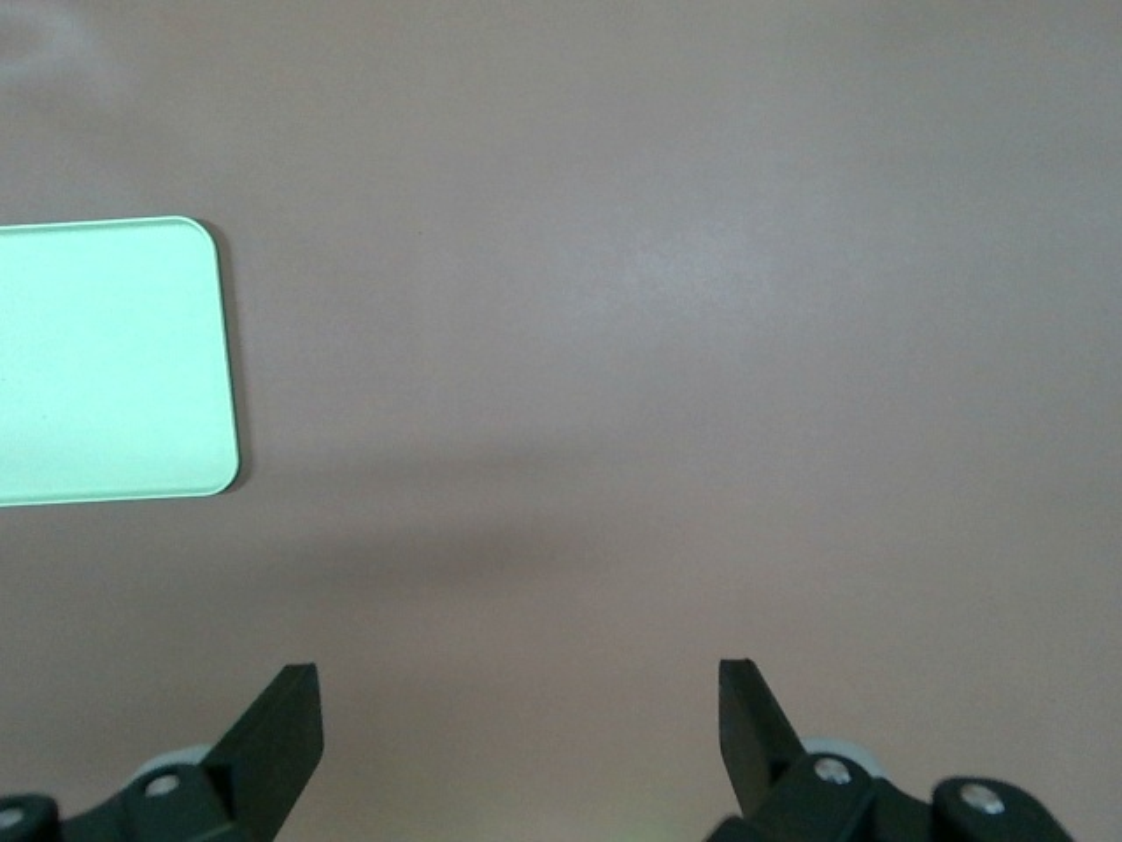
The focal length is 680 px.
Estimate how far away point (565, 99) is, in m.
0.619
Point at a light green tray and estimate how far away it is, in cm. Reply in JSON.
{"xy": [114, 367], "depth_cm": 65.1}
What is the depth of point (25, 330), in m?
0.646
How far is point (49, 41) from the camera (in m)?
0.622
